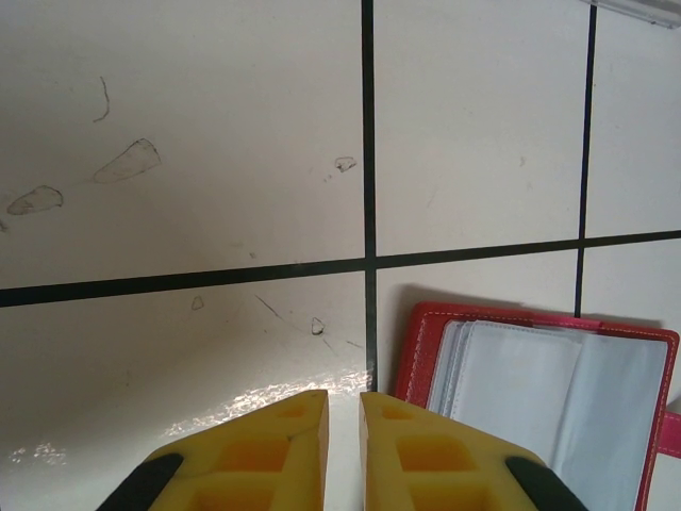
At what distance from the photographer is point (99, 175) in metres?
0.097

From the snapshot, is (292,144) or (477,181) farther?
(477,181)

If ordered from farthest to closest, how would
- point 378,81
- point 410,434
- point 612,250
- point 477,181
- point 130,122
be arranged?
point 612,250, point 477,181, point 378,81, point 130,122, point 410,434

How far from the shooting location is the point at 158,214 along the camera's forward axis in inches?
4.05

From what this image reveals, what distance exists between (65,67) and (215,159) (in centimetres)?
3.7

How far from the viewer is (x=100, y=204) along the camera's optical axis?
9.7 centimetres

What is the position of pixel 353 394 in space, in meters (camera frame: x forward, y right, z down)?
(0.133, 0.005, 0.043)

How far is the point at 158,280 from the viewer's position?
0.343 ft

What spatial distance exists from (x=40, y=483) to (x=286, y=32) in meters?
0.127

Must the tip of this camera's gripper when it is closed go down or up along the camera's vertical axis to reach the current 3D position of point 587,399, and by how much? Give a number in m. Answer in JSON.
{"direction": "down", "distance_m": 0.024}

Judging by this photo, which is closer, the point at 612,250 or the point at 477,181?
the point at 477,181

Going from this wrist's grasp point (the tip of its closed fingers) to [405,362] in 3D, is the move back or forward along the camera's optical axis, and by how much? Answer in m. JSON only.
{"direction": "forward", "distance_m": 0.040}

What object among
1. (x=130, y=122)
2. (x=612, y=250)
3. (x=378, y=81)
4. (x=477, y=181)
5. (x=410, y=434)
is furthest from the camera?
(x=612, y=250)

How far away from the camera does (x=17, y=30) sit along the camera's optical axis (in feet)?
0.288

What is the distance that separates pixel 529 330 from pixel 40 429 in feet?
0.489

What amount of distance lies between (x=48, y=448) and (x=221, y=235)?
0.211ft

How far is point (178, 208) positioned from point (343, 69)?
6.0 centimetres

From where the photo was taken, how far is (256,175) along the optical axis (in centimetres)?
11.2

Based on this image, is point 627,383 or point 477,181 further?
point 627,383

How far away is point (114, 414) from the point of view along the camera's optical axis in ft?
0.340

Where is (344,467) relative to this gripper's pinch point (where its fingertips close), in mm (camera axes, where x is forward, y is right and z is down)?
(40, 0, 33)

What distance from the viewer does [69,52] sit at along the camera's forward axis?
3.61 inches

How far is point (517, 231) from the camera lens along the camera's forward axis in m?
0.156

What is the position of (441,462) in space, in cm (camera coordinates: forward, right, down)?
(7.1, 1.8, 3.5)

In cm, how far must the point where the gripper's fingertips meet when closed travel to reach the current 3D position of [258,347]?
3.5

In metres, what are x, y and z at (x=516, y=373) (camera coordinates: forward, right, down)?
(0.149, 0.063, 0.041)

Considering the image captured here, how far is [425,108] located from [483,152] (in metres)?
0.028
